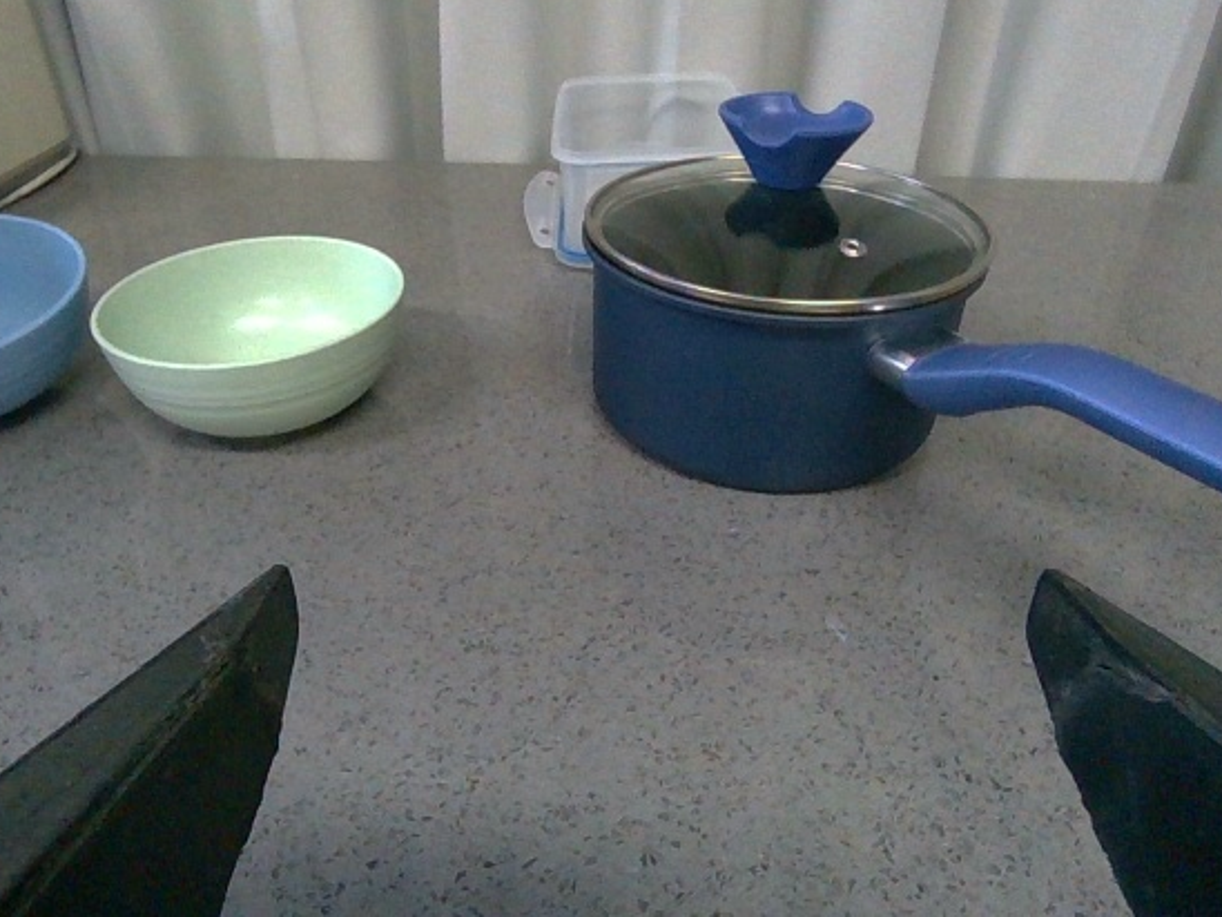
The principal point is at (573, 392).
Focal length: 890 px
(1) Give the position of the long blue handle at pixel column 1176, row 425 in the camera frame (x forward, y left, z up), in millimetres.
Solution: (233, -159, -9)
